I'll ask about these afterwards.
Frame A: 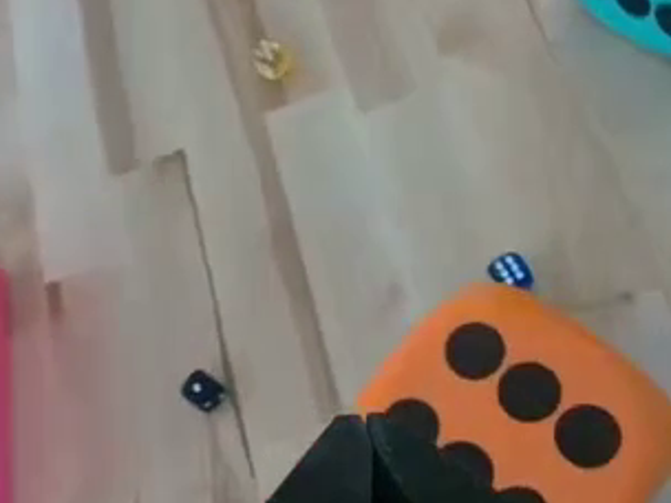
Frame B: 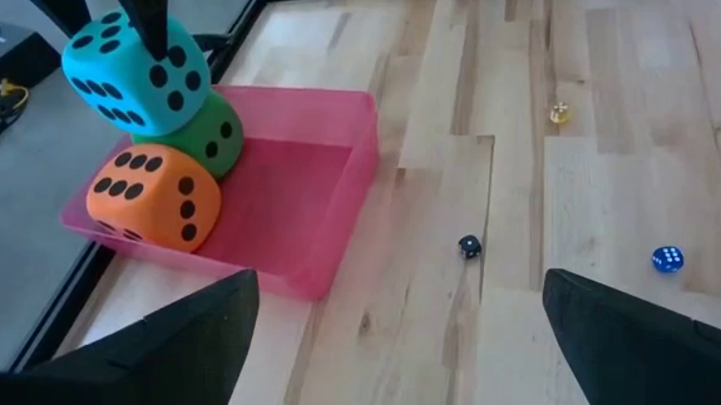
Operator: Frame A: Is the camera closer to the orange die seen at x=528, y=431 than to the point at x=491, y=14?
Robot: yes
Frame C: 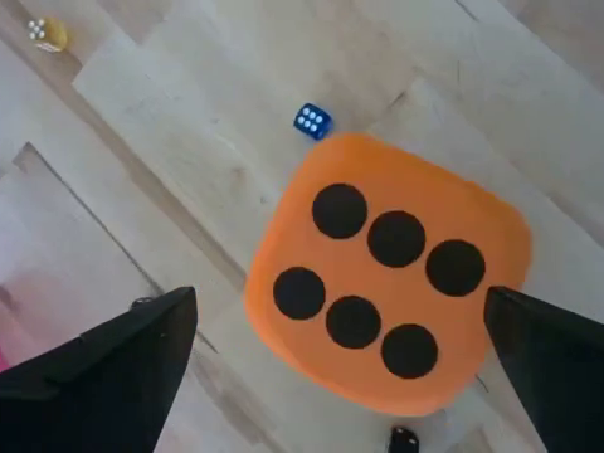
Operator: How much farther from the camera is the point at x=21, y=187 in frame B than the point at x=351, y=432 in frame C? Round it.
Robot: 190cm
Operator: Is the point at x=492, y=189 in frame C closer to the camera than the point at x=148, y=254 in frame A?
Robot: yes
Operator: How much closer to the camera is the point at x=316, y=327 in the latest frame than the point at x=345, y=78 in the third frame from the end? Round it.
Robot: 22cm
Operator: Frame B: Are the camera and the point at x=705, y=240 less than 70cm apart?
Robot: yes
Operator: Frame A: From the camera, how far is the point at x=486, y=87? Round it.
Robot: 33cm
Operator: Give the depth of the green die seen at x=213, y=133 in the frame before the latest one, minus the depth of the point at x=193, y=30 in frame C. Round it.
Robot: 19cm
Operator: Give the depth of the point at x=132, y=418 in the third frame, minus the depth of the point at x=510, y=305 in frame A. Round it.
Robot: -13cm
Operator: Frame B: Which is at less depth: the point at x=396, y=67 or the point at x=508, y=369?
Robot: the point at x=508, y=369
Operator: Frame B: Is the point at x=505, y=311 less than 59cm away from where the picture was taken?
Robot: yes
